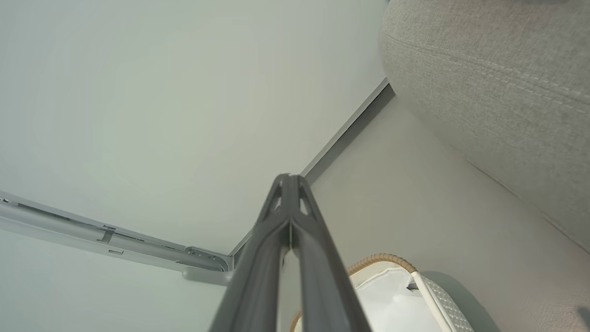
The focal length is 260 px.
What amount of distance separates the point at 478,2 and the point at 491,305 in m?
0.43

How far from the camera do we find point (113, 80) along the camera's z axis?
1.768 feet

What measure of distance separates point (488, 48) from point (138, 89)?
2.099 feet

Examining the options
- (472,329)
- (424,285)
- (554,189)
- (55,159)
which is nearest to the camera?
(554,189)

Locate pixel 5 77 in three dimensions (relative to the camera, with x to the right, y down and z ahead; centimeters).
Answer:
(-61.1, -18.7, 46.9)

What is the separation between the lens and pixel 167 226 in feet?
2.71

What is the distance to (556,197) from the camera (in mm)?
207

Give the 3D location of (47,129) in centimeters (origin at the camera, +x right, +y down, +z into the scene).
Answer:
(-59.1, -8.8, 55.4)

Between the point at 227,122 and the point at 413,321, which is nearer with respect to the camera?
the point at 413,321

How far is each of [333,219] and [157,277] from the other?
1.773ft

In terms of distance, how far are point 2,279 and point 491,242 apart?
964mm

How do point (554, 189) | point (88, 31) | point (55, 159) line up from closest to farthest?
point (554, 189) < point (88, 31) < point (55, 159)

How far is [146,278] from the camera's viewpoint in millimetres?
697

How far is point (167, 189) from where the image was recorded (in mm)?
745

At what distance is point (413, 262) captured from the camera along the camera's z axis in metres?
0.52

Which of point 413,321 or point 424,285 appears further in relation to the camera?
point 413,321

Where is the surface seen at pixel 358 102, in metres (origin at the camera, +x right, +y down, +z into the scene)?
(0.178, -0.177, 0.719)

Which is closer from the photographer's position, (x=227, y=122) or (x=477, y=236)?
(x=477, y=236)

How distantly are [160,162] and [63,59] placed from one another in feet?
1.04

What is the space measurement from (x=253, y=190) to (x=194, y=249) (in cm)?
34.3

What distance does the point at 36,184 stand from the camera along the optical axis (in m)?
0.62

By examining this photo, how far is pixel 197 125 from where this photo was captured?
0.65m

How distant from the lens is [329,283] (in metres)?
0.06
